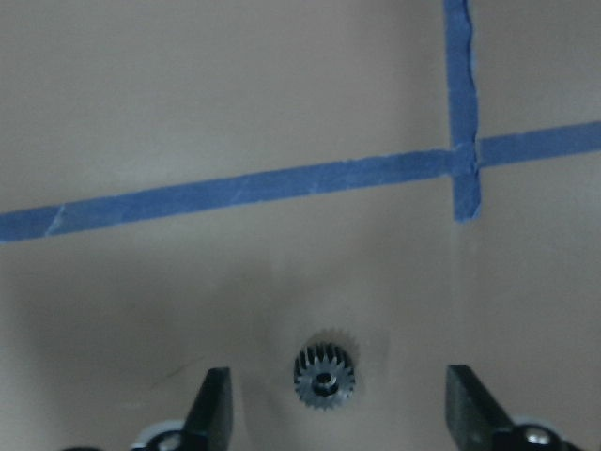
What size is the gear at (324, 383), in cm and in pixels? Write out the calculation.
Physical span ≈ 2.4 cm
Opposite edges: (324, 343), (324, 409)
Apparent span = 409 − 343 = 66 px
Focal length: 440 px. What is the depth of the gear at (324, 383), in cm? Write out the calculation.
Distance from the camera = focal length × physical span / apparent span = 440 × 2.4 / 66 = 16.0 cm
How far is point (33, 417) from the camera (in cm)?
16.4
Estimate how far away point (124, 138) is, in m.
0.143
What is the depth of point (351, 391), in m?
0.161
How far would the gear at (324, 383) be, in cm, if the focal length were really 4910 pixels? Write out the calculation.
Distance from the camera = focal length × physical span / apparent span = 4910 × 2.4 / 66 = 178.5 cm
